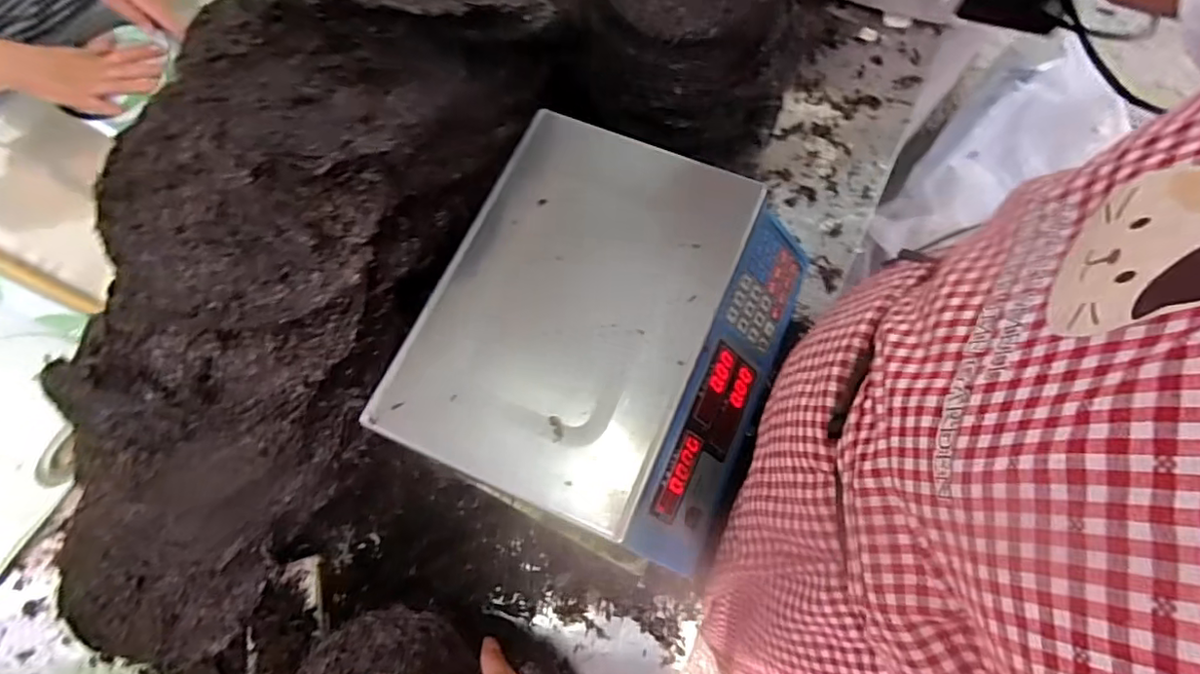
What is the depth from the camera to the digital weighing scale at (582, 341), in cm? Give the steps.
Edge pixels: (685, 157), (523, 505)
Real size across the view ≈ 34.7 cm
Apparent size = √((685 − 523)² + (505 − 157)²) = 384 px
Focal length ≈ 570 px
Distance from the camera = focal length × real size / apparent size = 570 × 34.7 / 384 = 51.5 cm
